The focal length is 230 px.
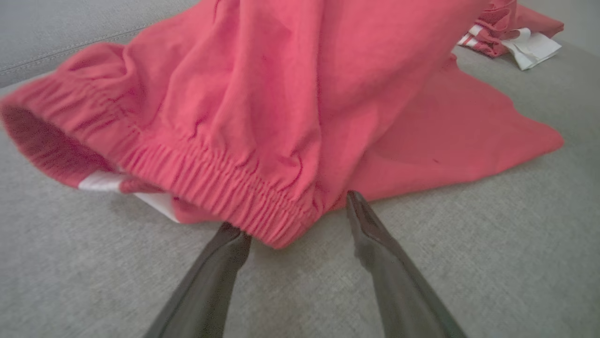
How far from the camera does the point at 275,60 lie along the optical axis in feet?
0.293

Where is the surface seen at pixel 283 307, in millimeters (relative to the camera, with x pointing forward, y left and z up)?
(90, 6, -51)

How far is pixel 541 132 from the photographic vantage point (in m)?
0.152

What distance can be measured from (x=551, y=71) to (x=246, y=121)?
36.1cm

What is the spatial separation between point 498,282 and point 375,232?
0.257 feet

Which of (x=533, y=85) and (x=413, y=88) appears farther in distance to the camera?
(x=533, y=85)

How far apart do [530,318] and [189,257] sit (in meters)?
0.157

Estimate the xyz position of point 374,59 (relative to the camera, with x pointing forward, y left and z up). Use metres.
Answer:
(0.092, -0.030, 0.048)

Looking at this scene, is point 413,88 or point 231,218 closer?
point 231,218

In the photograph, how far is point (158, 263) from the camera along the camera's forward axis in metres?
0.095

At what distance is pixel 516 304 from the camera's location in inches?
3.96

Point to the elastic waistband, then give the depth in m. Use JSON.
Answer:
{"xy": [210, 183], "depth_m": 0.076}

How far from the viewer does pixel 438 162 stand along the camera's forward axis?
5.27 inches

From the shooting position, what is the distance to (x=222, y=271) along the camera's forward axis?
0.226 ft

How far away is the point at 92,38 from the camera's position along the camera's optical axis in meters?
0.337

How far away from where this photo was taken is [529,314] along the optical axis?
9.9 centimetres

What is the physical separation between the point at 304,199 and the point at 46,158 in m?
0.101

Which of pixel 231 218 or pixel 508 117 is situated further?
pixel 508 117
